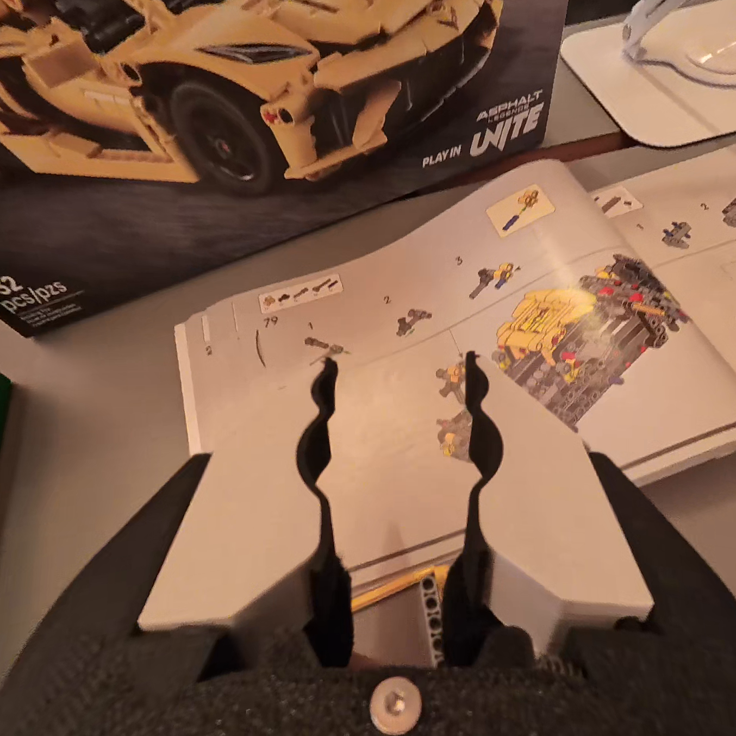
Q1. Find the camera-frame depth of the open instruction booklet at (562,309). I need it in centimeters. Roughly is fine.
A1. Approx. 22 cm.

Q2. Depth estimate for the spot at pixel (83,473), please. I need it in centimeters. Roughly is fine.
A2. Approx. 25 cm.

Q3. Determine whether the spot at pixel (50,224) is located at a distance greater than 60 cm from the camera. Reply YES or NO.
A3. NO.

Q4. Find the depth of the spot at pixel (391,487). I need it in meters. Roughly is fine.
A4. Approx. 0.22 m.

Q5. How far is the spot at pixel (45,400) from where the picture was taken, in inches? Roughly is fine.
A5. Approx. 11 in.

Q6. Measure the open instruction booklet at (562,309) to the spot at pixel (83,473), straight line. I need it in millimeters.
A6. Approx. 272 mm.

